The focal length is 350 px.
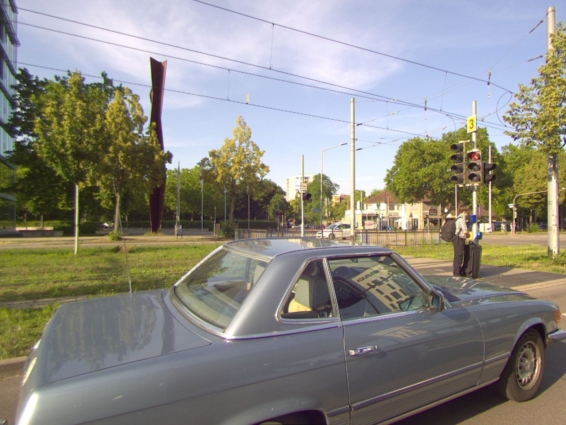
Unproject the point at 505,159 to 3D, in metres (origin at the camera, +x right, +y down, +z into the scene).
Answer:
(37.65, -8.59, 57.81)

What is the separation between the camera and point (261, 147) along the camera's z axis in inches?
1286

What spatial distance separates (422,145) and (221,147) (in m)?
33.2

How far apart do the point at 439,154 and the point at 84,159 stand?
50737mm

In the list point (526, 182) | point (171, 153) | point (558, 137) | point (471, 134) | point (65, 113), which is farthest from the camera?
point (526, 182)

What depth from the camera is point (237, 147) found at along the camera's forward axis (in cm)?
3237

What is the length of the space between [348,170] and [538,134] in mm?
12722

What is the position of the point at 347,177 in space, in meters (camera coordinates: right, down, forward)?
(4.22, -2.18, 22.42)

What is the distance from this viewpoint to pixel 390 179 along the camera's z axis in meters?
58.1

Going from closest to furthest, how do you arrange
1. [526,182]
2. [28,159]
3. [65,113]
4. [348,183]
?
[65,113] < [348,183] < [28,159] < [526,182]

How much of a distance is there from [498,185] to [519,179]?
5.64 m

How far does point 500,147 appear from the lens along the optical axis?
71.6 metres

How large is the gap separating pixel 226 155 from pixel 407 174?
33712 millimetres

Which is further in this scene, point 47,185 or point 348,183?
point 47,185

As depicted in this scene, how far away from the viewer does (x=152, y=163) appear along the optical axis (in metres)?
27.3

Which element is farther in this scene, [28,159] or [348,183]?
[28,159]

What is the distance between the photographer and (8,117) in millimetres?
32935

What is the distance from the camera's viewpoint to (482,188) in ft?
167

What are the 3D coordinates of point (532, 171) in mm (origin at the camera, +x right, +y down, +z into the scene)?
(38054, -5990, 51905)

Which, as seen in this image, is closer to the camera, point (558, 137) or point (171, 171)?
point (558, 137)

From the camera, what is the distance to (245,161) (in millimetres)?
33567

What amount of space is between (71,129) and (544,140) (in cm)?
1626

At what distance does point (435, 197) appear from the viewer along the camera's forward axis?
57758 millimetres
